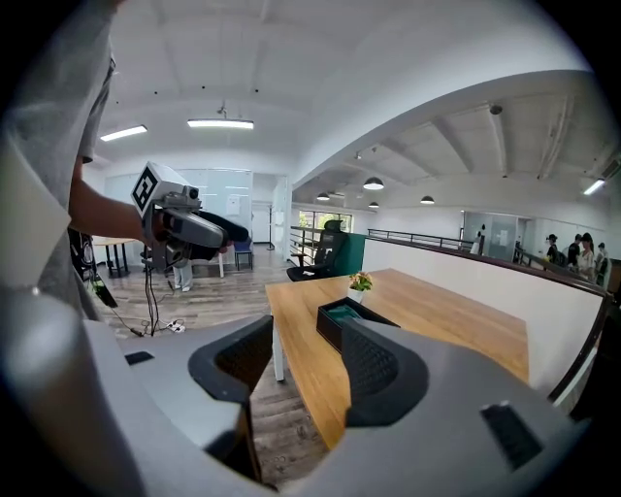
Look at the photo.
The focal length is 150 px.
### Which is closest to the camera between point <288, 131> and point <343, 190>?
Point <288, 131>

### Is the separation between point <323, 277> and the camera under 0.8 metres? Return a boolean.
False

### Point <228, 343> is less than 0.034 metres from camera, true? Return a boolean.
False

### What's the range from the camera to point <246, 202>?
3.43 metres

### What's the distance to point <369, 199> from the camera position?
6.46 metres

